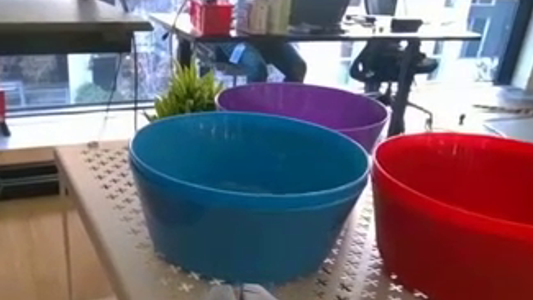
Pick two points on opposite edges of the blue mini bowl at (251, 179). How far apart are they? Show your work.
Actual span: about 9.6 cm
Edges: (139, 192), (353, 204)
Span in pixels = sqrt((353 - 139)^2 + (204 - 192)^2) = 214 px
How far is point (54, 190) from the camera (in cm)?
68.8
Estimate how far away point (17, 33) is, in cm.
106.6
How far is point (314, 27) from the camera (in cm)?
268.3
